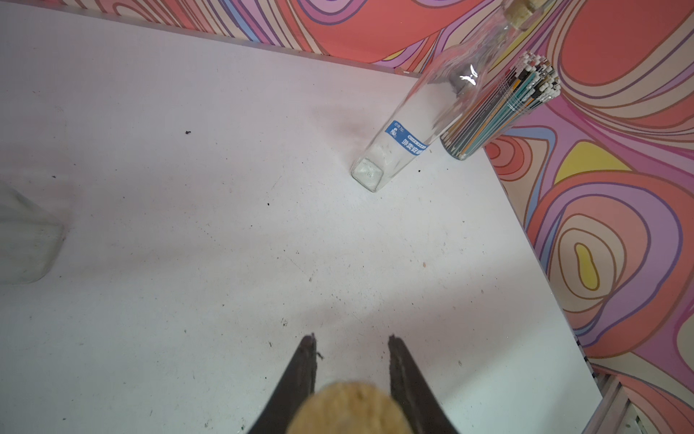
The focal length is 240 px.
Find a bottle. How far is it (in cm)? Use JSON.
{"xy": [442, 95], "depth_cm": 24.7}
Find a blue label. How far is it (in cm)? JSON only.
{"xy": [396, 130], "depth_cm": 28.6}
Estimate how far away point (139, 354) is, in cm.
20.8
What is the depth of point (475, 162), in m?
0.55
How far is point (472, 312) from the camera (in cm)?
39.0
